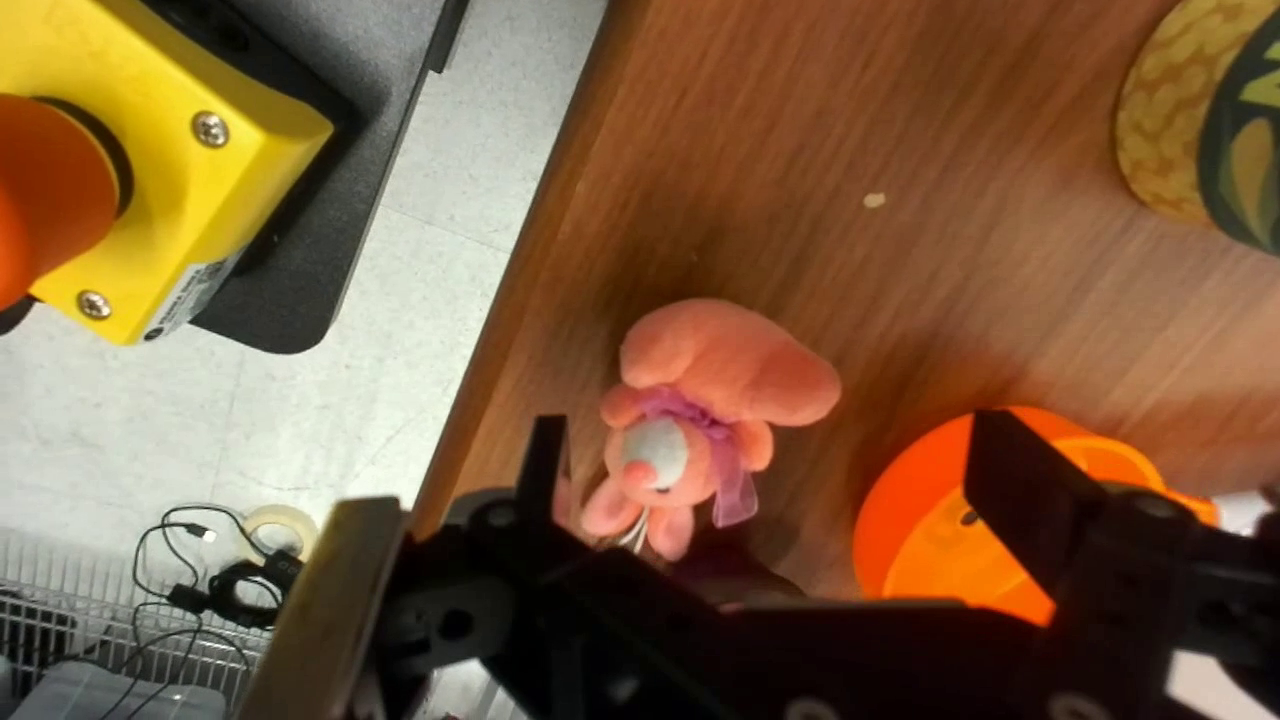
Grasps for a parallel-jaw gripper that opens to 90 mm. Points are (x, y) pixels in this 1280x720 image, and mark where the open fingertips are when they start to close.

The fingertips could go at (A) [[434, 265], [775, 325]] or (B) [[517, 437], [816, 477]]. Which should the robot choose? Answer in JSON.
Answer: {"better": "B", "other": "finger_hits_object"}

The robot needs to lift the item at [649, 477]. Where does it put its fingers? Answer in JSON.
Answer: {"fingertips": [[558, 427], [858, 345]]}

